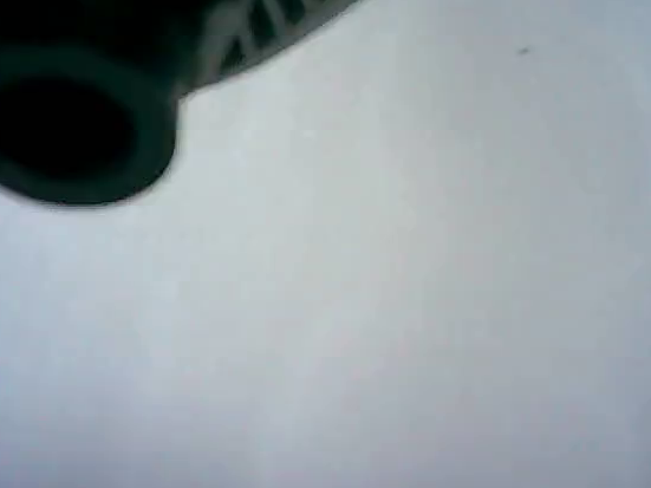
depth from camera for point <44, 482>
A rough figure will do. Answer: 0.26m
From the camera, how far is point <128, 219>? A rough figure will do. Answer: 0.20m
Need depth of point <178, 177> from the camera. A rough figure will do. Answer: 0.19m
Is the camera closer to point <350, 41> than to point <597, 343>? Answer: yes
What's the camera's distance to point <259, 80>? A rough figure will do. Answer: 0.17m
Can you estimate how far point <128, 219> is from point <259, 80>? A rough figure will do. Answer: 0.07m
